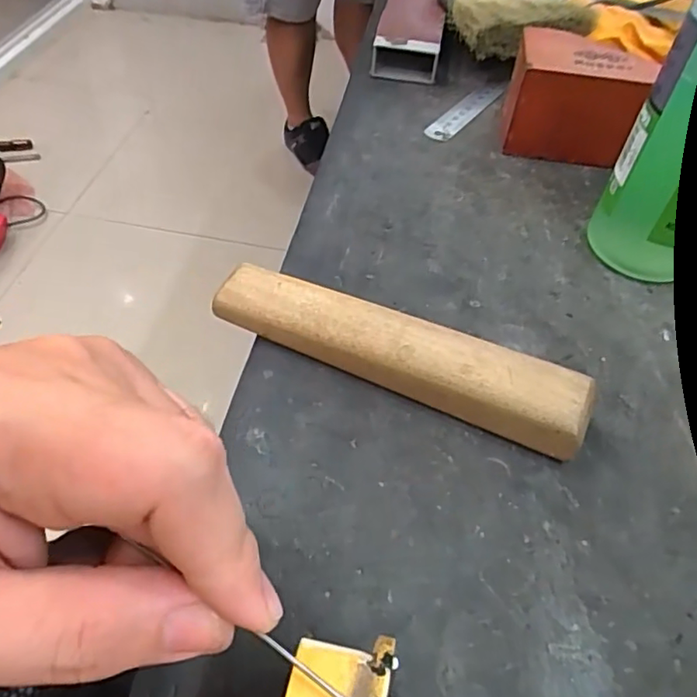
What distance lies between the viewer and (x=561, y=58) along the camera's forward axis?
0.370 meters

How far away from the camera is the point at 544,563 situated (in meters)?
0.224

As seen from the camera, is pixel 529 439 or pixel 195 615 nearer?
pixel 195 615

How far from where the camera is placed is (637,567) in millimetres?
226

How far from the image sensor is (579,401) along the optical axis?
0.776 feet

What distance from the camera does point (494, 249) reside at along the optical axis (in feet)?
1.109

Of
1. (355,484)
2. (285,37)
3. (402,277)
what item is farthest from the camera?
(285,37)

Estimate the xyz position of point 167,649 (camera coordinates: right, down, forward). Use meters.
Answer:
(-0.044, 0.073, 0.140)

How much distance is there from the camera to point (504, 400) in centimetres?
24.0

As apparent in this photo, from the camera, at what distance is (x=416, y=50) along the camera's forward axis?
447 millimetres

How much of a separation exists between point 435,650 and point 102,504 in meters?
0.138

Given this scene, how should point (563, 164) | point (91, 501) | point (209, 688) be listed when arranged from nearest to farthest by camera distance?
point (91, 501) < point (209, 688) < point (563, 164)

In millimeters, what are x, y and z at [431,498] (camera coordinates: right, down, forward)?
(34, 62, 239)

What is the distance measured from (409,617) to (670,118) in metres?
0.249

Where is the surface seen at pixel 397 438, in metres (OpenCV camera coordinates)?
(0.022, 0.040, 0.256)

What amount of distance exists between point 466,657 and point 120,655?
12.3cm

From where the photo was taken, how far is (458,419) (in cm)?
26.2

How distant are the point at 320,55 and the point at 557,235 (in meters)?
2.120

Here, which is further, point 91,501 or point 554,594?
point 554,594

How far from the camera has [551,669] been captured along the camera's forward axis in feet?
0.661

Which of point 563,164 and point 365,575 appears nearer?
point 365,575

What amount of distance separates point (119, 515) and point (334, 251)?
0.234 m

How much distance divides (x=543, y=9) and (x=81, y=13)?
7.227 feet
